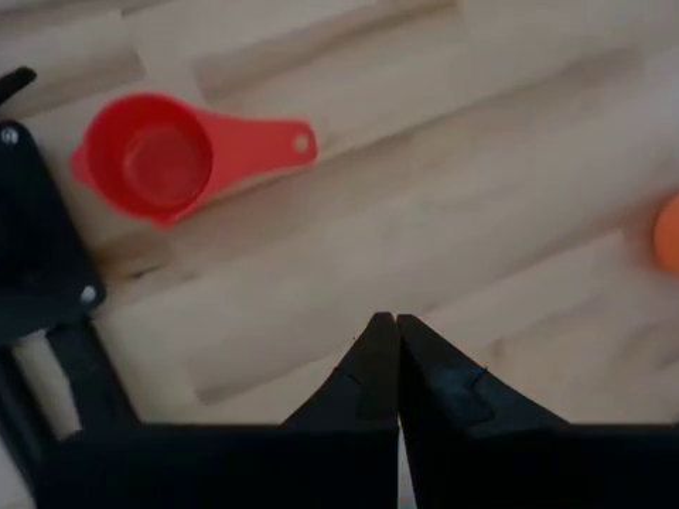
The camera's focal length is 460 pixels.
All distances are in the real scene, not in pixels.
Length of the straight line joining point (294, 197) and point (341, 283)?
roughly 7.3 cm

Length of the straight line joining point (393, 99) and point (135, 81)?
roughly 18.1 cm

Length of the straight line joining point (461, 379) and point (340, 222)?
roughly 27.7 cm

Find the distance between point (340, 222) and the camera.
roughly 34.5 cm

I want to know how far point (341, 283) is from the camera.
roughly 34.9 cm

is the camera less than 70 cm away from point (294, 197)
yes

